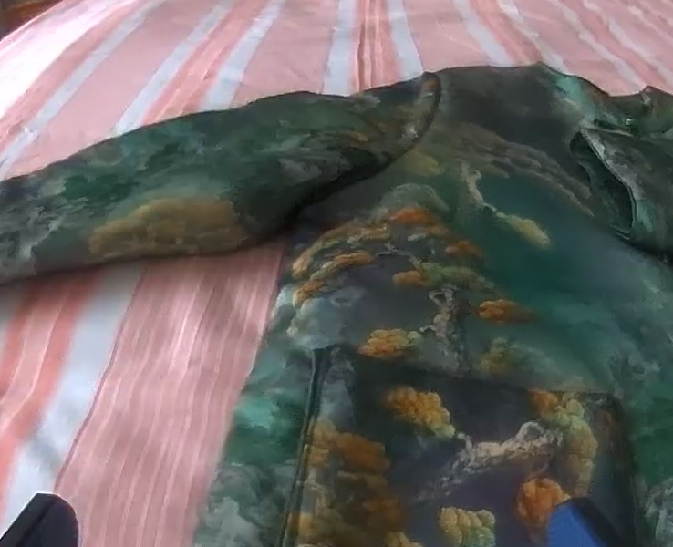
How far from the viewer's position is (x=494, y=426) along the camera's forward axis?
22.0 centimetres

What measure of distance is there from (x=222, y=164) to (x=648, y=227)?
0.901 feet

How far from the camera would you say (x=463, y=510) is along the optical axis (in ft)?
0.642

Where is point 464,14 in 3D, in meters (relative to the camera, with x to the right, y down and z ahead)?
(0.200, -0.408, 0.798)

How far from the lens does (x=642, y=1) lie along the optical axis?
3.258 feet

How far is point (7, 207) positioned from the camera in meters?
0.385

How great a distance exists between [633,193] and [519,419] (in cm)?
18.8

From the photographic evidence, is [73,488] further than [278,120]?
No

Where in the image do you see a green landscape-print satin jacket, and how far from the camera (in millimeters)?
(543, 376), 240 millimeters

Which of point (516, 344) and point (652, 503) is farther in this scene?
point (516, 344)

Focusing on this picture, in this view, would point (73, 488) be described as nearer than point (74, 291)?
Yes

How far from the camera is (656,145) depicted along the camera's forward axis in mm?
384

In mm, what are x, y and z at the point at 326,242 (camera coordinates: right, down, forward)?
(-6, -17, 315)

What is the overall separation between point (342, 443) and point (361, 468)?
0.041 feet

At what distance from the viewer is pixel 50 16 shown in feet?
3.253

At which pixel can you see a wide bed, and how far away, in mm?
[370, 12], 791 mm

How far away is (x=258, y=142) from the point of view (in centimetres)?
38.8

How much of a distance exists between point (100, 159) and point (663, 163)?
430 millimetres

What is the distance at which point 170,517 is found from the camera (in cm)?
22.2
